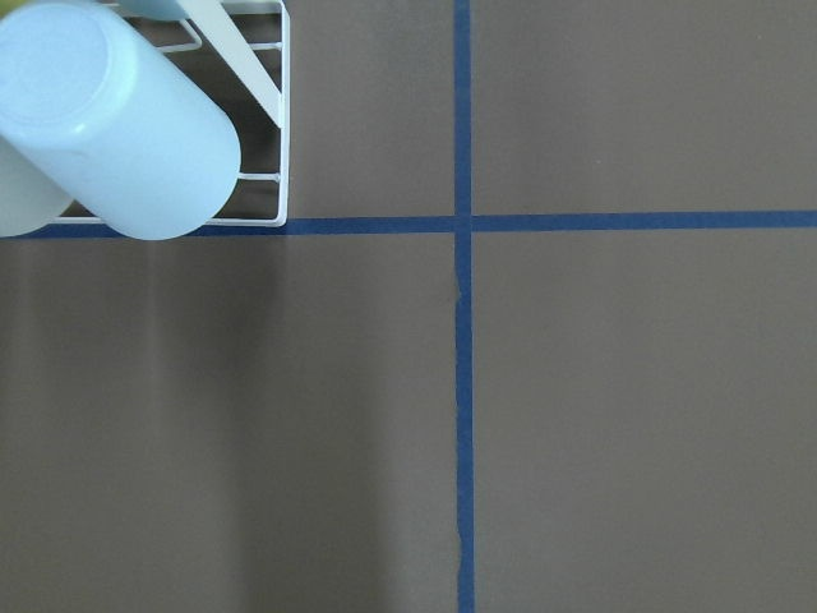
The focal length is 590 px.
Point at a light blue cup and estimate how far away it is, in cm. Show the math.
Position in the image: (97, 107)
Edges: (54, 178), (163, 56)
Size in pixels = sqrt((163 - 54)^2 + (178 - 56)^2) = 164 px
Actual size: about 6.0 cm
Distance = focal length * actual size / size in pixels = 590 * 6.0 / 164 = 21.6 cm
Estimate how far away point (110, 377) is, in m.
0.356
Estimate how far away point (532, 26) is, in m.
0.350
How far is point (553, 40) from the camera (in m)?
0.349
